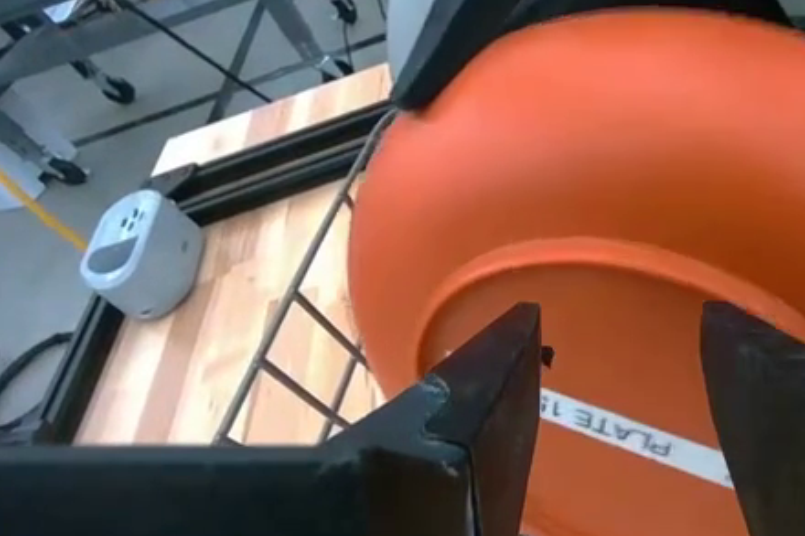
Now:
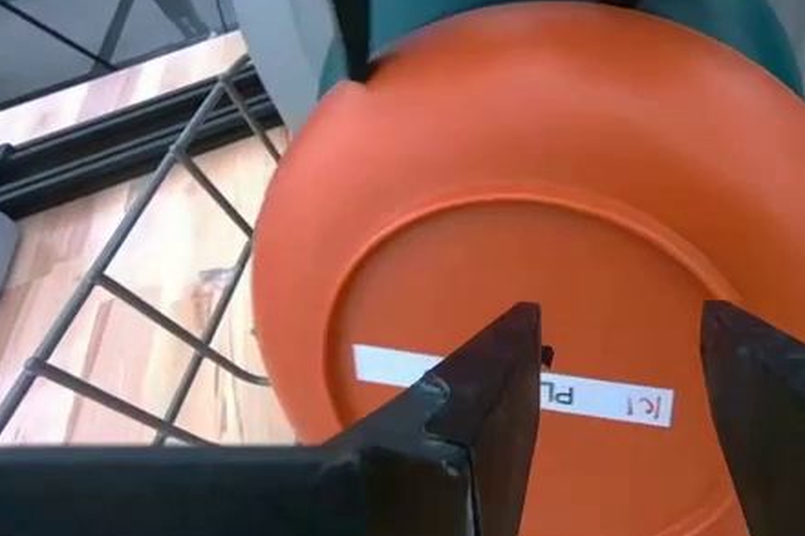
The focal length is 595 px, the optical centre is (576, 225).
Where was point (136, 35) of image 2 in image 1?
[261, 57]
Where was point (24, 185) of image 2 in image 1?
[211, 198]
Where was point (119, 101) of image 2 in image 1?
[277, 130]
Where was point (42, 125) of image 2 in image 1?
[216, 149]
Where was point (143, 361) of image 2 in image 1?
[305, 353]
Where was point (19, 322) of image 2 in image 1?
[208, 312]
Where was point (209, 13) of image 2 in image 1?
[324, 39]
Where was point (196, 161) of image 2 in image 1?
[343, 183]
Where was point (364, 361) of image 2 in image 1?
hidden
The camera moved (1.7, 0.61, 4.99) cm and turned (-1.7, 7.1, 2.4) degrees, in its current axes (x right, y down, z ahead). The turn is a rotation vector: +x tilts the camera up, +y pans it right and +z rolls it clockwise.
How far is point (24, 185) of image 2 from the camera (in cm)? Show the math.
In image 1: (211, 198)
Lens distortion: small
With the camera's turn undone = (211, 198) rotated by (1.7, -7.1, -2.4) degrees = (99, 195)
Parallax in x = 99 − 24 = 75 px
Pixels from centre = 99 − 576 = -477 px
Depth = (focal length × move right − pixels from centre × move ahead) / parallax = (595 × 1.7 − (-477) × 4.99) / 75 = (1011.5 − (-2380.23)) / 75 = 3391.73 / 75 = 45.2 cm
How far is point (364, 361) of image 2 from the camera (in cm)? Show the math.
In image 1: hidden, so can't triangulate
Estimated depth ≈ 16.6 cm
